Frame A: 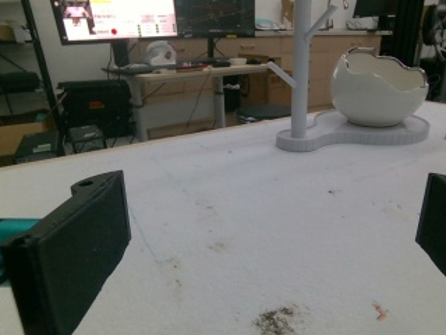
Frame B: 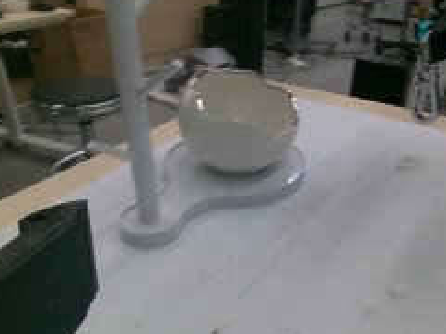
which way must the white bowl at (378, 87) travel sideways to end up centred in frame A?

left

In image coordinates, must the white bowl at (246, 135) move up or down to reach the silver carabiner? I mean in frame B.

up

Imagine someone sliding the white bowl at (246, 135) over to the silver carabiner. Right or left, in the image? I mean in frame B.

right

